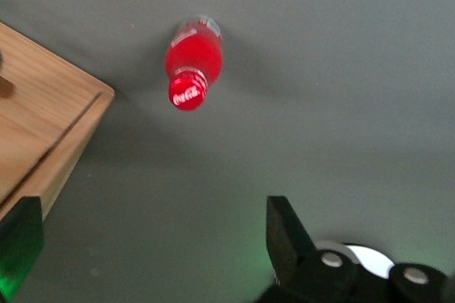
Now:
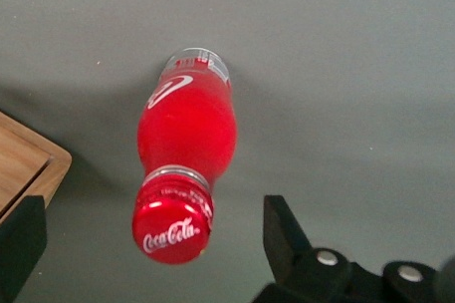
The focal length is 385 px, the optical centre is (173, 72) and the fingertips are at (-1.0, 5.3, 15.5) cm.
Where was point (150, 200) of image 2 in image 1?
[176, 80]
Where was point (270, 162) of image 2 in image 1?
[249, 93]
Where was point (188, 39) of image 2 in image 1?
[194, 9]
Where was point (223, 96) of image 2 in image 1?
[216, 43]
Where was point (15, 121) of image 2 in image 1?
[76, 67]
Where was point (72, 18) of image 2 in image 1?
out of view
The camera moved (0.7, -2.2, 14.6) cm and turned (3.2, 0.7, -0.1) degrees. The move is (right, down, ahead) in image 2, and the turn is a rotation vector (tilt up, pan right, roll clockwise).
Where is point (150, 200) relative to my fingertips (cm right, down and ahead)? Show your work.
Match in image 1: (176, 80)
Lens distortion: small
Without the rotation = (176, 80) rotated by (-3.2, -0.7, 0.1) degrees = (171, 102)
Disparity in y = 102 - 200 = -98 px
Pixels from centre = 102 - 72 = 30 px
Depth = (focal length · move down - pixels from centre · move ahead) / disparity = (385 · (-2.2) - 30 · 14.6) / (-98) = (-847 - 438) / (-98) = -1285 / (-98) = 13.1 cm
Right of the camera = (x - centre x) · depth / focal length = (150 - 173) · 13.1 / 385 = -0.8 cm
Down from the camera = (y - centre y) · depth / focal length = (200 - 72) · 13.1 / 385 = 4.4 cm
Offset = (right, down, depth) - fingertips = (-0.8, 4.4, 13.1) - (-1.0, 5.3, 15.5) = (0.2, -0.9, -2.4) cm
Would closing now pinch that exact spot? maybe
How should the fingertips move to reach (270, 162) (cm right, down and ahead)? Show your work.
Match in image 1: (249, 93)
Lens distortion: small
Without the rotation = (249, 93) rotated by (-3.2, -0.7, 0.1) degrees = (244, 115)
Disparity in y = 115 - 162 = -47 px
Pixels from centre = 115 - 72 = 43 px
Depth = (focal length · move down - pixels from centre · move ahead) / disparity = (385 · (-2.2) - 43 · 14.6) / (-47) = (-847 - 627.8) / (-47) = -1474.8 / (-47) = 31.4 cm
Right of the camera = (x - centre x) · depth / focal length = (270 - 173) · 31.4 / 385 = 7.9 cm
Down from the camera = (y - centre y) · depth / focal length = (162 - 72) · 31.4 / 385 = 7.3 cm
Offset = (right, down, depth) - fingertips = (7.9, 7.3, 31.4) - (-1.0, 5.3, 15.5) = (8.9, 2.0, 15.9) cm
Would closing now pinch that exact spot? no
